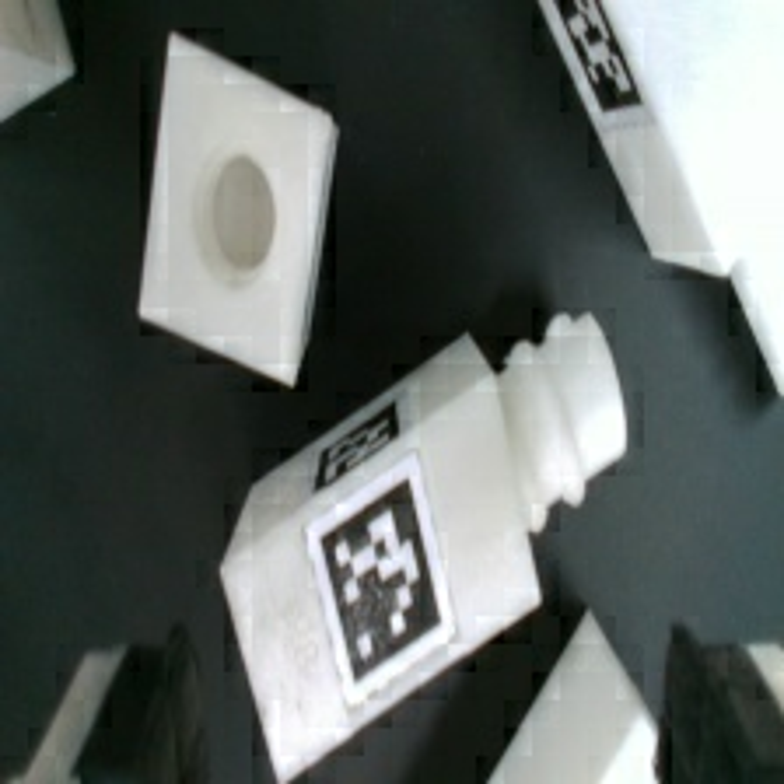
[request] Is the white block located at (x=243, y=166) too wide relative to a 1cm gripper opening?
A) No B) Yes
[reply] B
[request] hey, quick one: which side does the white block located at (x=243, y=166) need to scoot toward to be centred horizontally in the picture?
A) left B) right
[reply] B
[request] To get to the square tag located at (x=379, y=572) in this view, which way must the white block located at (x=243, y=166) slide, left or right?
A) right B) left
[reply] A
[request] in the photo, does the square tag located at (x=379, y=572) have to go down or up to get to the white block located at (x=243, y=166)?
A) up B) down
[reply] A
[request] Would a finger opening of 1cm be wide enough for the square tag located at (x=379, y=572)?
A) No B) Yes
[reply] A
